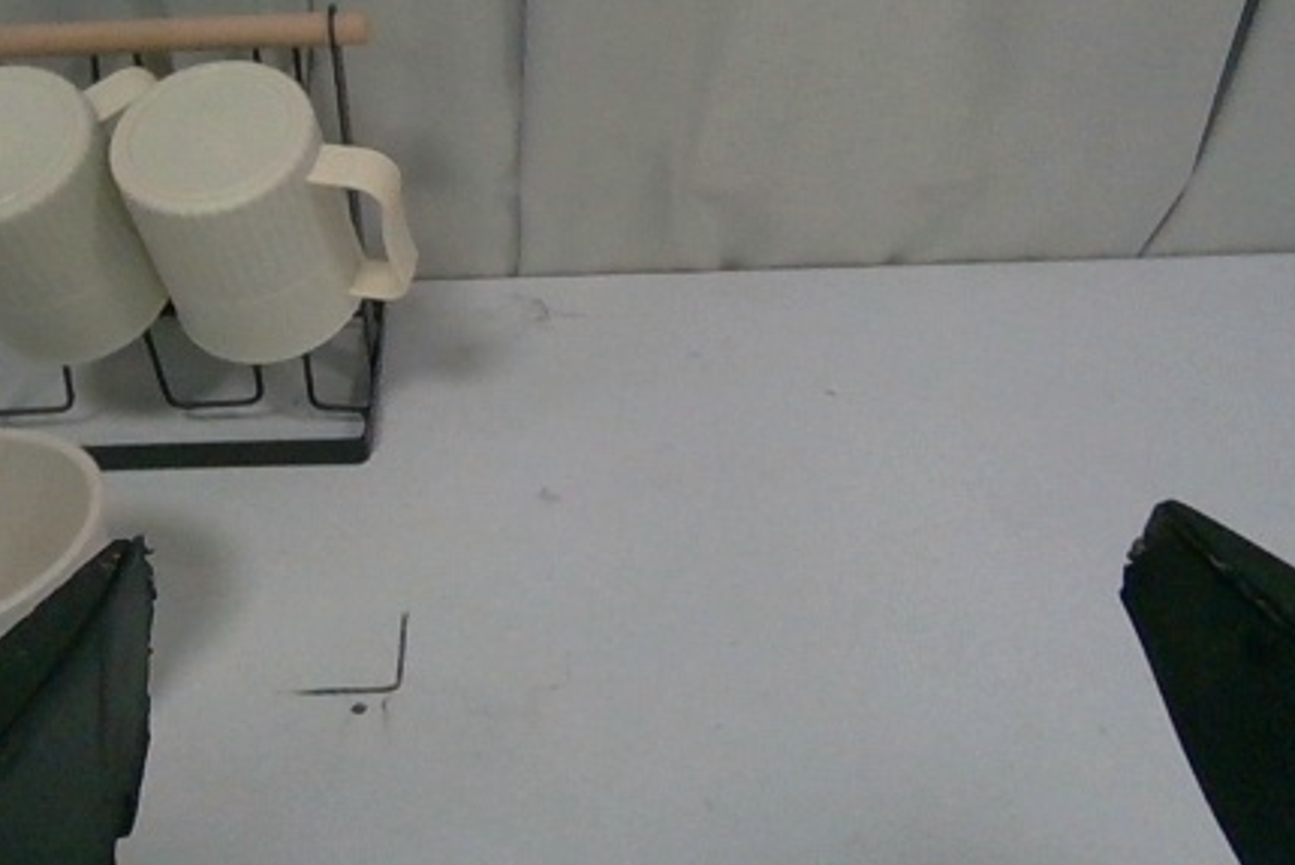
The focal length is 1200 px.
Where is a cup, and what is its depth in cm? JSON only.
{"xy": [230, 179], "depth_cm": 42.3}
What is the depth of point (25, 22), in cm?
53.6
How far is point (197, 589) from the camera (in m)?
0.458
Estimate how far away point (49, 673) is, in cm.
8.0
